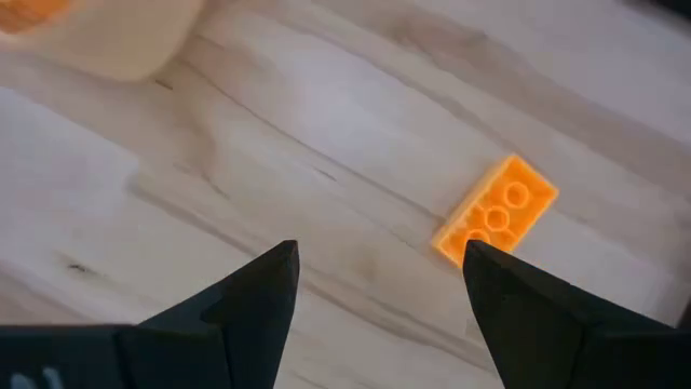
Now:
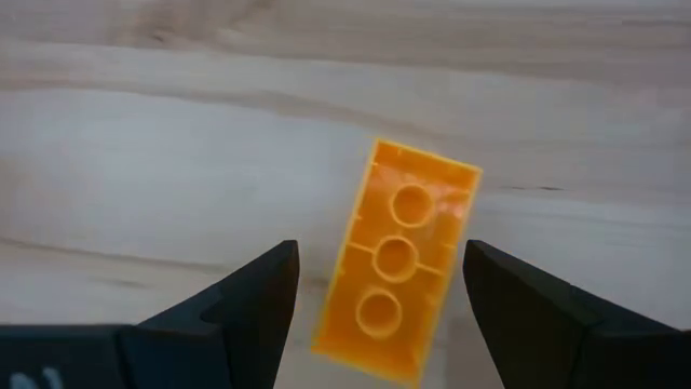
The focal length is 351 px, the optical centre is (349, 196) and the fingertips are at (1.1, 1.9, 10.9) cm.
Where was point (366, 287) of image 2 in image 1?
[476, 227]
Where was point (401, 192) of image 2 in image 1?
[511, 186]
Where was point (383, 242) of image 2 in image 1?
[493, 209]
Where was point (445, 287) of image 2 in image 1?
[514, 245]
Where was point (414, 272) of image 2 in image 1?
[502, 230]
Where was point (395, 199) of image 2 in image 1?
[508, 189]
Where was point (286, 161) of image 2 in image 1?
[443, 143]
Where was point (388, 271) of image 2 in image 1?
[489, 224]
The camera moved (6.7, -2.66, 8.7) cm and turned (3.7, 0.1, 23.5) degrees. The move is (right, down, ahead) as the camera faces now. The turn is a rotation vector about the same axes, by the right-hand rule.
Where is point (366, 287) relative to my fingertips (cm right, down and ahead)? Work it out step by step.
In image 1: (476, 227)
Lens distortion: small
Without the rotation = (476, 227) rotated by (-3.7, -0.1, -23.5) degrees = (482, 196)
Disparity in x = 482 - 366 = 116 px
Pixels from centre = 482 - 349 = 133 px
Depth = (focal length * move right - pixels from centre * move ahead) / disparity = (351 * 6.7 - 133 * 8.7) / 116 = (2351.7 - 1157.1) / 116 = 1194.6 / 116 = 10.3 cm
Right of the camera = (x - centre x) * depth / focal length = (366 - 349) * 10.3 / 351 = 0.5 cm
Down from the camera = (y - centre y) * depth / focal length = (287 - 196) * 10.3 / 351 = 2.7 cm
Offset = (right, down, depth) - fingertips = (0.5, 2.7, 10.3) - (1.1, 1.9, 10.9) = (-0.6, 0.8, -0.6) cm
If I closed now, would that point be between the fingertips? yes
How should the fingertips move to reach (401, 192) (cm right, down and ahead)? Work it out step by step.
In image 1: (511, 186)
Lens distortion: small
Without the rotation = (511, 186) rotated by (-3.7, -0.1, -23.5) degrees = (497, 145)
Disparity in x = 497 - 401 = 96 px
Pixels from centre = 497 - 349 = 148 px
Depth = (focal length * move right - pixels from centre * move ahead) / disparity = (351 * 6.7 - 148 * 8.7) / 96 = (2351.7 - 1287.6) / 96 = 1064.1 / 96 = 11.1 cm
Right of the camera = (x - centre x) * depth / focal length = (401 - 349) * 11.1 / 351 = 1.6 cm
Down from the camera = (y - centre y) * depth / focal length = (192 - 196) * 11.1 / 351 = -0.1 cm
Offset = (right, down, depth) - fingertips = (1.6, -0.1, 11.1) - (1.1, 1.9, 10.9) = (0.5, -2.0, 0.2) cm
If I closed now, would that point be between the fingertips? no
